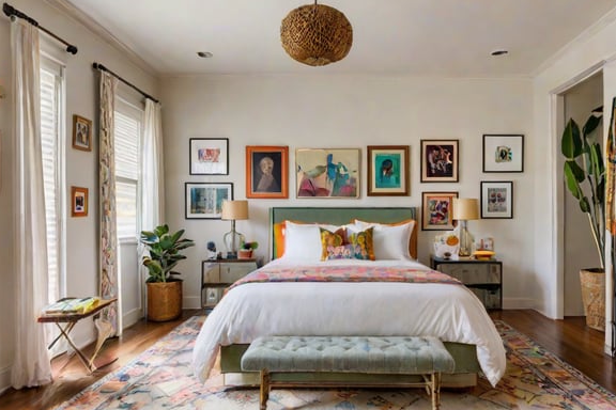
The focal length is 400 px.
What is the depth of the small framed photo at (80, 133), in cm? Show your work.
Opposite edges: (82, 116), (81, 150)
Physical size ≈ 30.6 cm
Size in the image = sqrt((82 - 81)^2 + (150 - 116)^2) = 34 px
Depth = focal length * physical size / size in the image = 400 * 30.6 / 34 = 360.0 cm
